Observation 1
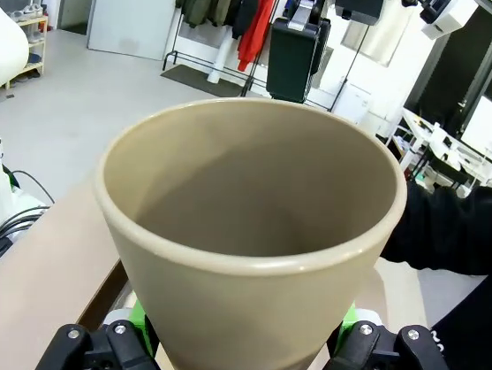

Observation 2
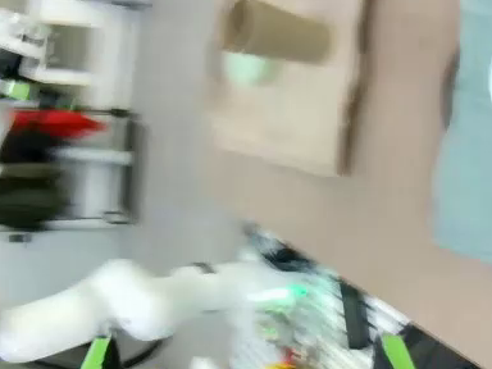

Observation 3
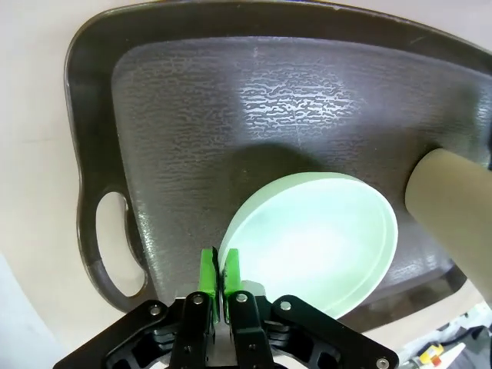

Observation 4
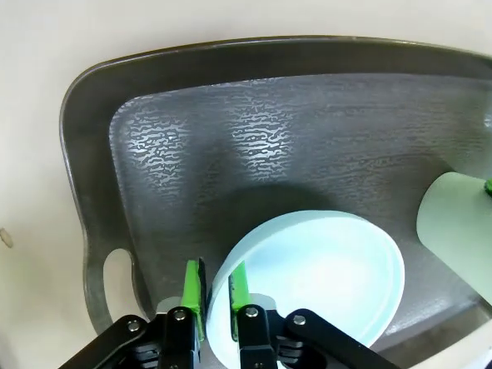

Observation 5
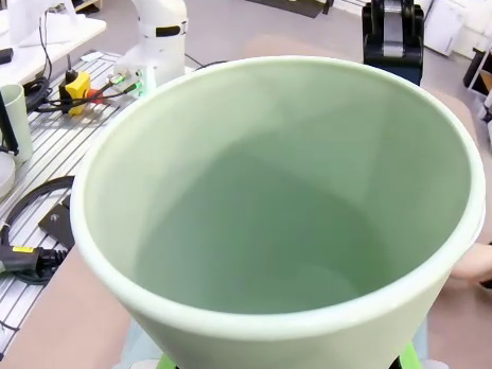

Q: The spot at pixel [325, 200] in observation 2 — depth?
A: 0.72m.
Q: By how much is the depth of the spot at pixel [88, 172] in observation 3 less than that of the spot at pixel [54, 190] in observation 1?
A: 1.43m.
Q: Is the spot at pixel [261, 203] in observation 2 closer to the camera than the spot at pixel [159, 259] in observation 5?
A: No.
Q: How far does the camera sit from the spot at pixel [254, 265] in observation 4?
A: 0.17m.
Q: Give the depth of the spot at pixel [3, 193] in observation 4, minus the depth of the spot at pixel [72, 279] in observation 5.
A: -0.27m.
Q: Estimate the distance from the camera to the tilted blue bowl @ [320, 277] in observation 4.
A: 0.18m.
